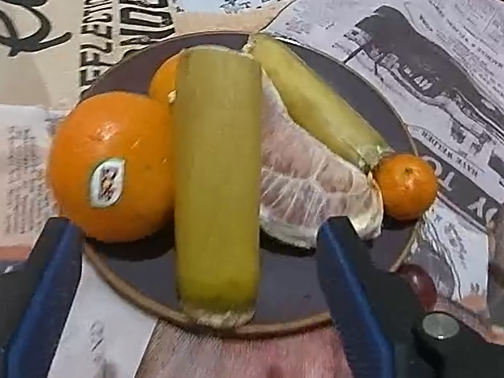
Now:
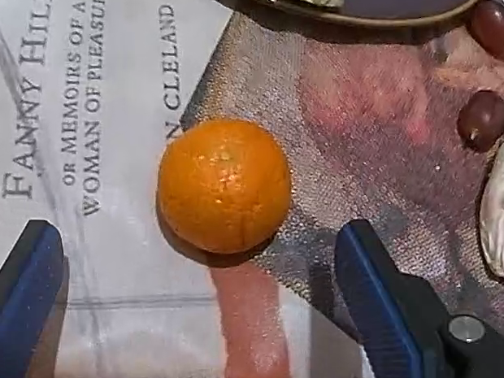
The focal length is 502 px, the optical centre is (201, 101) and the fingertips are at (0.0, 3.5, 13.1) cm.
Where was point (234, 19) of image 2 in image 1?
[157, 330]
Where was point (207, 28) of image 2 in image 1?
[133, 344]
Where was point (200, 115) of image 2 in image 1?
out of view
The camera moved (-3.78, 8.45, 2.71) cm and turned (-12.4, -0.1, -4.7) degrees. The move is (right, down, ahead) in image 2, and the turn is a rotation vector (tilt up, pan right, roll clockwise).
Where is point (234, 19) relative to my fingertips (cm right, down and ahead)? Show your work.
In image 1: (157, 330)
Lens distortion: too large to triangulate
Depth by eye ≈ 19.0 cm
Right of the camera = (x - centre x) · depth / focal length = (234 - 201) · 19.0 / 502 = 1.2 cm
Down from the camera = (y - centre y) · depth / focal length = (19 - 101) · 19.0 / 502 = -3.1 cm
From the fingertips = (right, down, depth) - fingertips = (1.2, -3.1, 19.0) - (0.0, 3.5, 13.1) = (1.2, -6.6, 5.9) cm
Between the fingers? no
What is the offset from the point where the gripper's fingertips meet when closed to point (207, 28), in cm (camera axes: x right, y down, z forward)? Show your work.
In image 1: (133, 344)
Lens distortion: too large to triangulate
Depth by eye ≈ 18.4 cm
Right of the camera = (x - centre x) · depth / focal length = (207 - 201) · 18.4 / 502 = 0.2 cm
Down from the camera = (y - centre y) · depth / focal length = (28 - 101) · 18.4 / 502 = -2.7 cm
From the fingertips = (right, down, depth) - fingertips = (0.2, -2.7, 18.4) - (0.0, 3.5, 13.1) = (0.2, -6.2, 5.3) cm
Between the fingers? no
